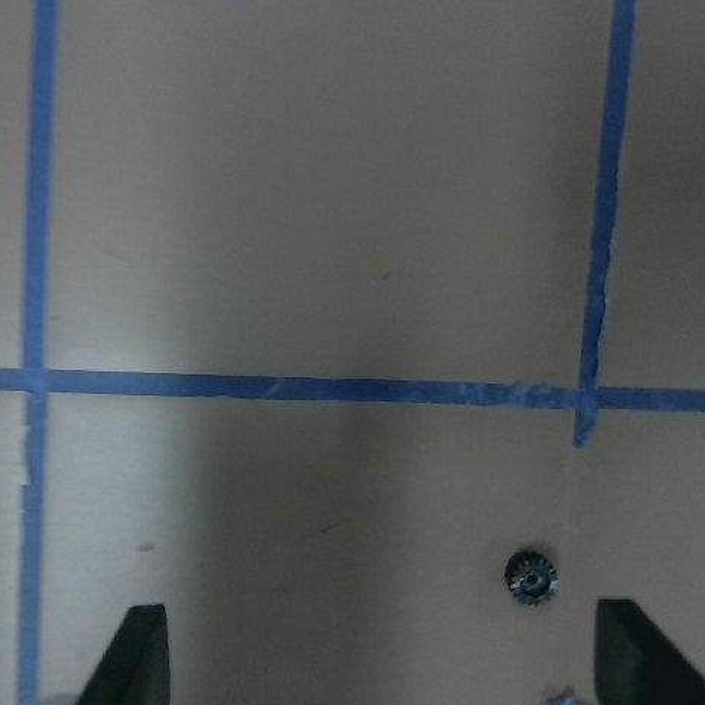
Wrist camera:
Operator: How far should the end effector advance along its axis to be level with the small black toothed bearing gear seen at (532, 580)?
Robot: ~0.150 m
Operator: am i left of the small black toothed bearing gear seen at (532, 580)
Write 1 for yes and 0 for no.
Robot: 1
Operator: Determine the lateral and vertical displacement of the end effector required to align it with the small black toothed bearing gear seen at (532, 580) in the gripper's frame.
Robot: right by 0.081 m, down by 0.057 m
